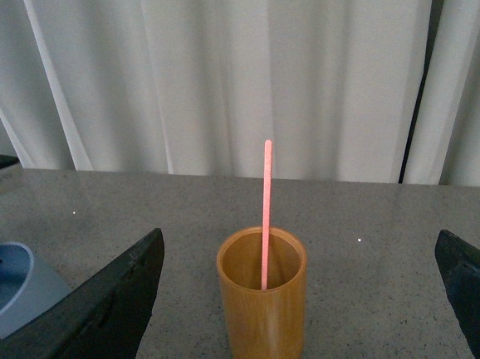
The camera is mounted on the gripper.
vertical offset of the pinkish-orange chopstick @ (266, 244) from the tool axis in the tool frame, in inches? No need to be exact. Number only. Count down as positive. 6
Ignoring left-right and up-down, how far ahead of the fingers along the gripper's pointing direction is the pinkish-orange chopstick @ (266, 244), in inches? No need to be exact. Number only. 6
